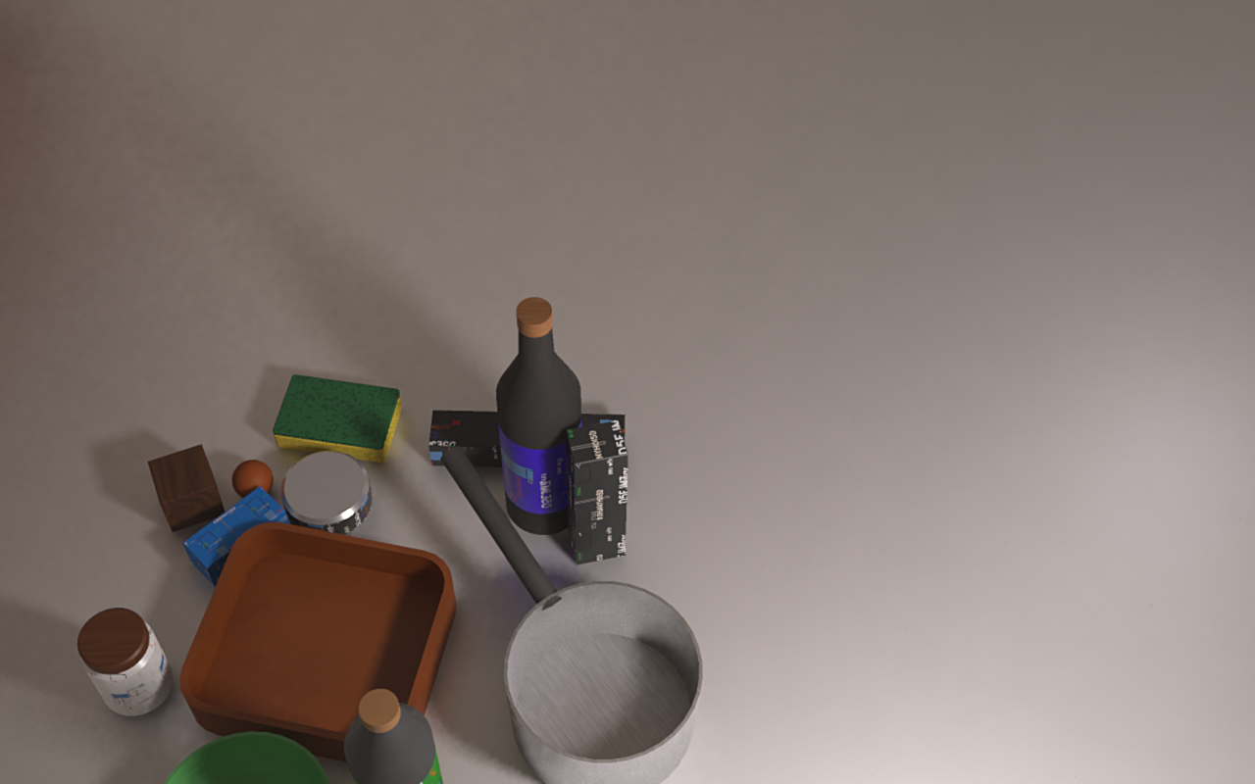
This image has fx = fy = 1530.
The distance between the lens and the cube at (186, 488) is 5 feet.
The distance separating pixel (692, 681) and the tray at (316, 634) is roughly 1 foot.
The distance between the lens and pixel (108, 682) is 4 feet.
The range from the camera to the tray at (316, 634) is 5 feet.
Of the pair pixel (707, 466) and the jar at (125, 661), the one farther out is pixel (707, 466).
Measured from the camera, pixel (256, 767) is 4 feet away.
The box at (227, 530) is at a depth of 5 feet.
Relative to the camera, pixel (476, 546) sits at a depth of 5 feet.
